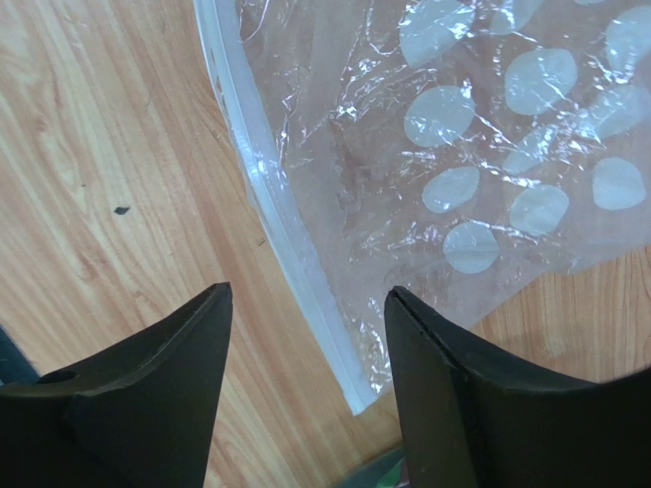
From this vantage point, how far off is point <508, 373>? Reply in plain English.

The camera is 75 millimeters from point <508, 373>.

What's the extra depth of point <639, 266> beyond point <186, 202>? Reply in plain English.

56 millimeters.

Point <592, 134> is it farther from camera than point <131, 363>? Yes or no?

Yes.

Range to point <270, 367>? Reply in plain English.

Maybe 260 millimeters.

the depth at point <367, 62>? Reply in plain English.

Approximately 194 millimeters.

